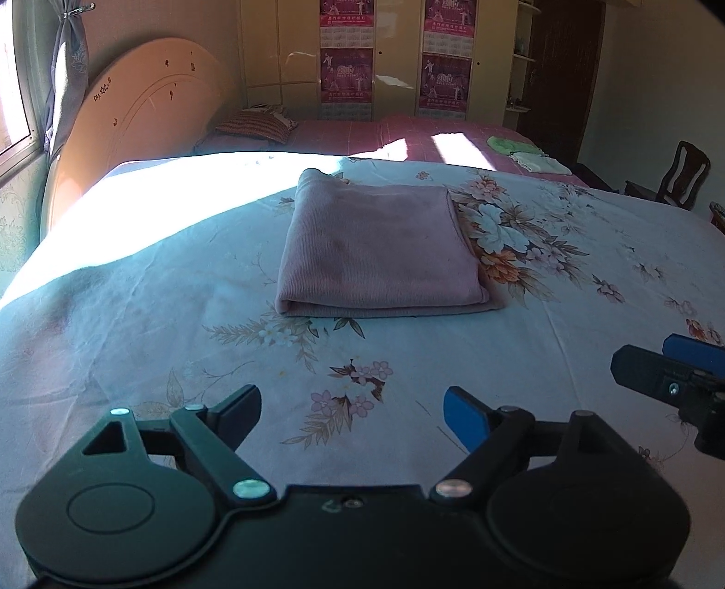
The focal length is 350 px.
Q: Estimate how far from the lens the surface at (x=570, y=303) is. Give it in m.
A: Approx. 0.408 metres.
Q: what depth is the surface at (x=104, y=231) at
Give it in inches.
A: Approx. 19.1 inches.
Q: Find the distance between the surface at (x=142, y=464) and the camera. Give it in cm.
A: Approx. 5.8 centimetres.
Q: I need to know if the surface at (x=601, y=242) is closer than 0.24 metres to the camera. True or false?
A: False.
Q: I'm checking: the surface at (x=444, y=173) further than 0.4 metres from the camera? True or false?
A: True.
